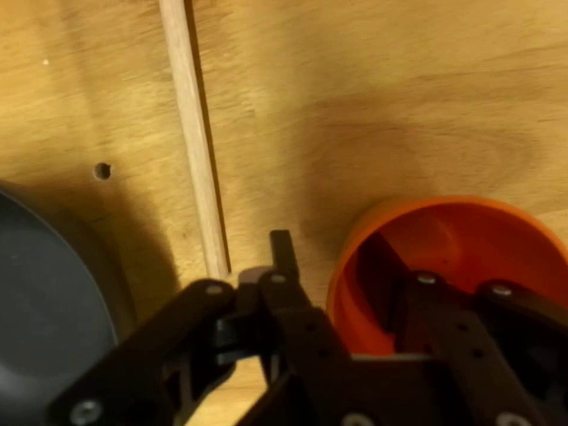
sensor-to-point at (354,292) distance = 21cm
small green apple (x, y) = Can't see any small green apple
bowl position in the image = (23,307)
